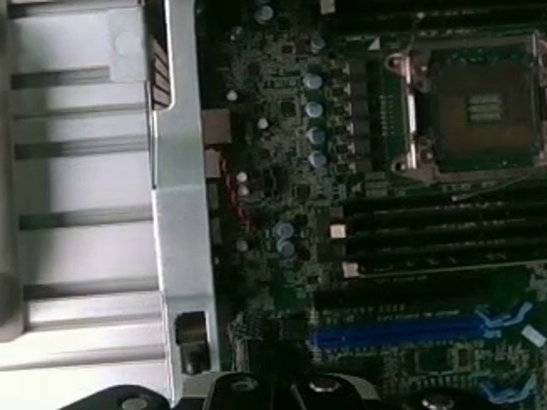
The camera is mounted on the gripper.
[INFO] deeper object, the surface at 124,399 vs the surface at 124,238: The surface at 124,238.
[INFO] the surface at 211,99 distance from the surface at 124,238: 9cm.
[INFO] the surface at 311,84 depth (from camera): 34cm.
